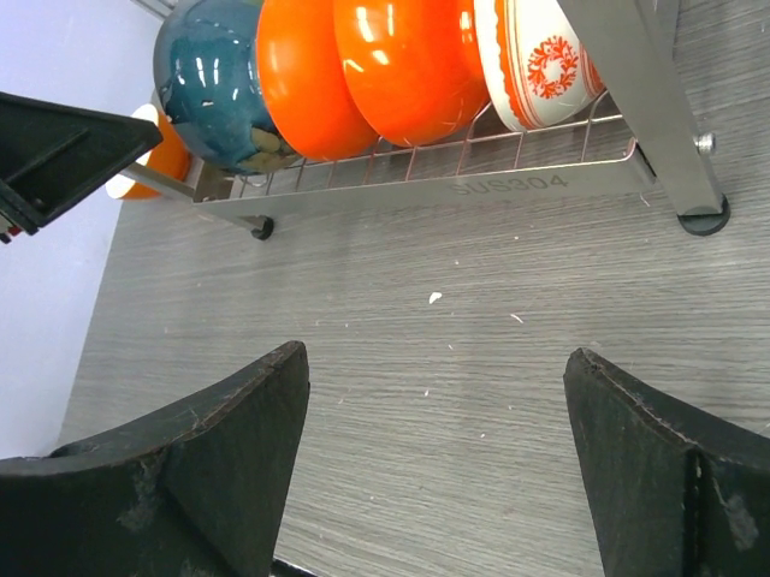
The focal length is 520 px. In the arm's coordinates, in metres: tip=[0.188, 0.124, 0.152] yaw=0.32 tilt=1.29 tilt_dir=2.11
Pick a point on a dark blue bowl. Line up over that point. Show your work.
Dark blue bowl: pixel (206, 69)
Spot straight below the gripper: (612, 408)
Gap right in the picture ≈ -0.178 m
Gap up in the picture ≈ 0.203 m
Picture right, in the arm's axes = (cos(yaw), sin(yaw)) = (cos(0.32), sin(0.32)) = (0.949, 0.315)
Picture up, in the arm's axes = (-sin(yaw), cos(yaw)) = (-0.315, 0.949)
Move = gap right × picture right + gap up × picture up = -0.178 × (0.949, 0.315) + 0.203 × (-0.315, 0.949) = (-0.233, 0.137) m
Goal = tip + move = (0.188, 0.124) + (-0.233, 0.137) = (-0.045, 0.261) m
Length of the move = √((-0.233)² + 0.137²) = 0.270 m
Already lined up (within 0.02 m)? 0.270 ≥ 0.02, so no
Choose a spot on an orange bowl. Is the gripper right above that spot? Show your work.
Orange bowl: pixel (404, 39)
Spot straight below the gripper: (612, 408)
Gap right in the picture ≈ -0.038 m
Gap up in the picture ≈ 0.161 m
Picture right, in the arm's axes = (cos(yaw), sin(yaw)) = (cos(0.32), sin(0.32)) = (0.949, 0.315)
Picture up, in the arm's axes = (-sin(yaw), cos(yaw)) = (-0.315, 0.949)
Move = gap right × picture right + gap up × picture up = -0.038 × (0.949, 0.315) + 0.161 × (-0.315, 0.949) = (-0.087, 0.141) m
Goal = tip + move = (0.188, 0.124) + (-0.087, 0.141) = (0.101, 0.265) m
Length of the move = √((-0.087)² + 0.141²) = 0.166 m
Lined up (within 0.02 m)? 0.166 ≥ 0.02, so no
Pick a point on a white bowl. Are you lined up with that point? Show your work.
White bowl: pixel (543, 78)
Spot straight below the gripper: (612, 408)
Gap right in the picture ≈ 0.021 m, ignoring height (the point only appears left of the landing spot because of the viewpoint)
Gap up in the picture ≈ 0.118 m
Picture right, in the arm's axes = (cos(yaw), sin(yaw)) = (cos(0.32), sin(0.32)) = (0.949, 0.315)
Picture up, in the arm's axes = (-sin(yaw), cos(yaw)) = (-0.315, 0.949)
Move = gap right × picture right + gap up × picture up = 0.021 × (0.949, 0.315) + 0.118 × (-0.315, 0.949) = (-0.017, 0.119) m
Goal = tip + move = (0.188, 0.124) + (-0.017, 0.119) = (0.171, 0.243) m
Length of the move = √((-0.017)² + 0.119²) = 0.120 m
Lined up (within 0.02 m)? 0.120 ≥ 0.02, so no
